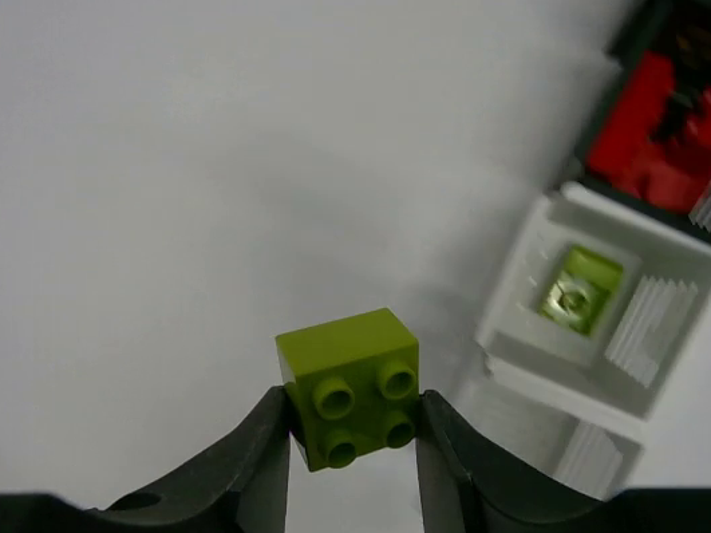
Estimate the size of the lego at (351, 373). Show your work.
Physical size ≈ 3.6 cm
Edges: (339, 321), (371, 452)
Size in pixels = √((371 - 339)² + (452 - 321)²) = 135 px
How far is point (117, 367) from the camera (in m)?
0.384
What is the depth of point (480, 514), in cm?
7.1
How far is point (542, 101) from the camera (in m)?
0.309
